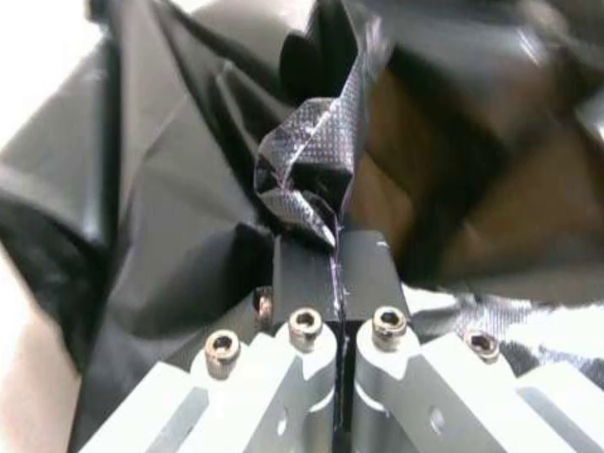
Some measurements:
Tell me the distance from the viewpoint to pixel (306,208). (Unit: cm) Digits only.
=> 8.7
Estimate the camera's range to pixel (296,148). (Unit: cm) Digits only.
=> 8.7
Check: pixel (13,354) nearer than 11 cm to camera? Answer yes or no.
=> No.
